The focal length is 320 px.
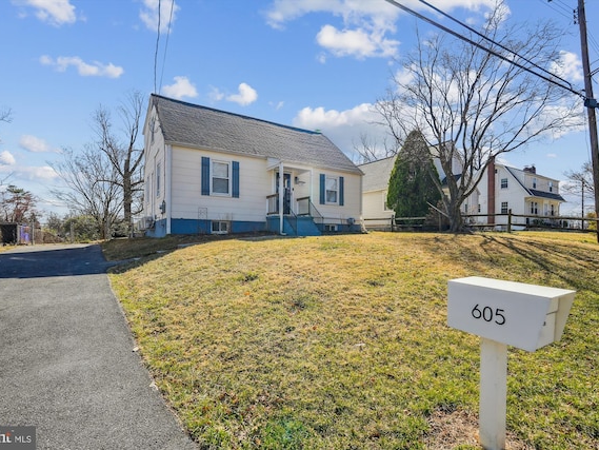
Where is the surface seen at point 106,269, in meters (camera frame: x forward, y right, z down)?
(8.29, -4.99, 1.14)

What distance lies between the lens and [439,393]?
2846 millimetres

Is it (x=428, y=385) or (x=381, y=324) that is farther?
(x=381, y=324)

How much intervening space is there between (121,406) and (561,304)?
11.3 feet

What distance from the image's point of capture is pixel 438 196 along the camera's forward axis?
18690 millimetres

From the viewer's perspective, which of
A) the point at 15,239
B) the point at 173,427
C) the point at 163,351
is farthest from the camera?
the point at 15,239

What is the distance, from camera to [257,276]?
5.94 m

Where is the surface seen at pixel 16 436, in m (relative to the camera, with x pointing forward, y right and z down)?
(2.45, -2.16, 1.62)

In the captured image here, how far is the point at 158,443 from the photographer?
2.37m

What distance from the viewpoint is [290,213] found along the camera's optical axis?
46.7 feet

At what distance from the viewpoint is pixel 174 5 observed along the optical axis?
7.71 metres

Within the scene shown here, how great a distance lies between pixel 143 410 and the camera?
2.73 meters

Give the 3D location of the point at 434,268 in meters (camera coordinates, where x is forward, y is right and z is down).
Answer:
(6.42, 2.71, 0.87)

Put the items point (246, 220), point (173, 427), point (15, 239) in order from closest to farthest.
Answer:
point (173, 427) < point (246, 220) < point (15, 239)

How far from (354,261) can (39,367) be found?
16.9 feet

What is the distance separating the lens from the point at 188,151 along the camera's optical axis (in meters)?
12.6

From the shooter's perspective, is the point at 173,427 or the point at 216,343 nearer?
the point at 173,427

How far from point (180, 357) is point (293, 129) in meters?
16.4

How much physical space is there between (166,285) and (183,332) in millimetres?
2266

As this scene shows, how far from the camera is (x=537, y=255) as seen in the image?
7780 mm

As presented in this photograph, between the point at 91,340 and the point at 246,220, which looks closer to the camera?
the point at 91,340

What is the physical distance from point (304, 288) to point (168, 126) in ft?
35.1

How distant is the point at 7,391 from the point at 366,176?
25445 millimetres
